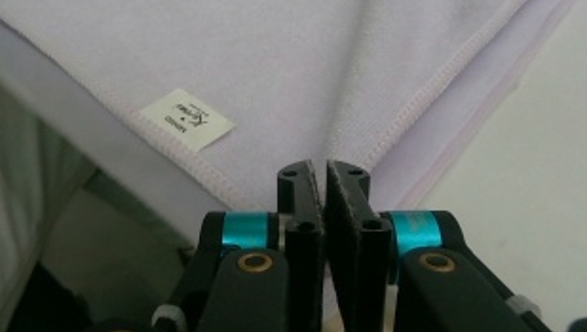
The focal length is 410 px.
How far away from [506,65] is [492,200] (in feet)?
0.214

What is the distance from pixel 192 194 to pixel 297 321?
6.8 centimetres

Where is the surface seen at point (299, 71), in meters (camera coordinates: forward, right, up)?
(0.179, 0.002, 0.041)

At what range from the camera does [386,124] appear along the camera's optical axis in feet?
0.451

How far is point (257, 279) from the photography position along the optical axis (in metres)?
0.065

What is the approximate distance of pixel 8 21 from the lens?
190 millimetres

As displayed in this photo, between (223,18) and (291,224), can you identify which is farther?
(223,18)

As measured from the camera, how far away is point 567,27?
0.619ft

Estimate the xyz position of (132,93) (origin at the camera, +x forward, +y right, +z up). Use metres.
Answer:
(0.170, -0.067, 0.030)

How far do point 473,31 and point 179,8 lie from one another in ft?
0.440

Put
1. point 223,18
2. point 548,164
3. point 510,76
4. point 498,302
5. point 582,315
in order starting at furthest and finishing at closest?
1. point 223,18
2. point 510,76
3. point 548,164
4. point 582,315
5. point 498,302

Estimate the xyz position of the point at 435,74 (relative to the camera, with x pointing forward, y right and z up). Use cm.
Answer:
(15.6, 5.2, 3.4)

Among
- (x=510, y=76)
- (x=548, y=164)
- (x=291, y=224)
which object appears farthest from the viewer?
(x=510, y=76)

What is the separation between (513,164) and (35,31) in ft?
0.688

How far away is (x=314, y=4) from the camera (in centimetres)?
20.3

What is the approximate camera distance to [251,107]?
168mm

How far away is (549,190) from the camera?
0.143m

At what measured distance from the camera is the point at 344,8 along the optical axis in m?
0.195

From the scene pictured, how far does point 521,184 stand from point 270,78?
0.104m

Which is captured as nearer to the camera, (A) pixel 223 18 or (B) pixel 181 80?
(B) pixel 181 80

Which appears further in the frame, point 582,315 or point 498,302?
point 582,315

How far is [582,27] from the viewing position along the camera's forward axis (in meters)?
0.188

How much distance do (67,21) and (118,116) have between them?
0.068m
